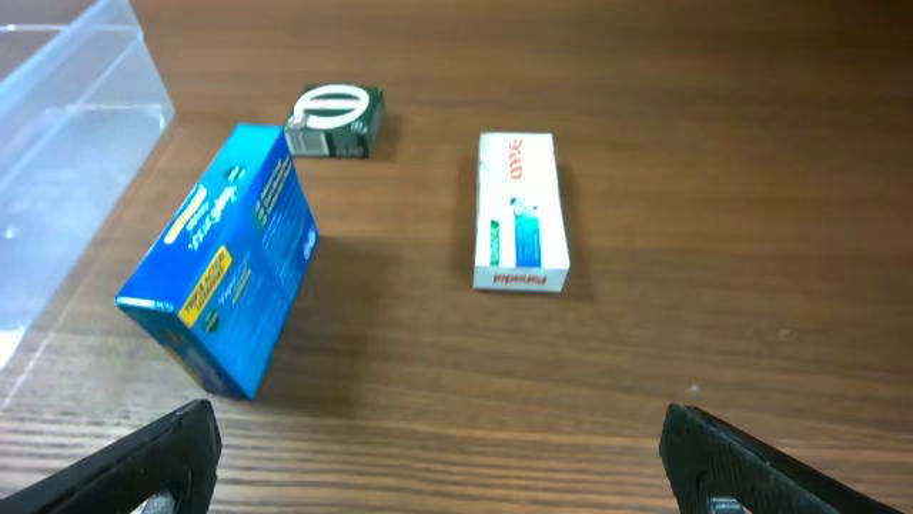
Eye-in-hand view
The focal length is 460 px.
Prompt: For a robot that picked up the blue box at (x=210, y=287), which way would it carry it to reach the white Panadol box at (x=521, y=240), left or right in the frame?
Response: right

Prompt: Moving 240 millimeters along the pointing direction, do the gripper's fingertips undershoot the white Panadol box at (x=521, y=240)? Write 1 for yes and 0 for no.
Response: 0

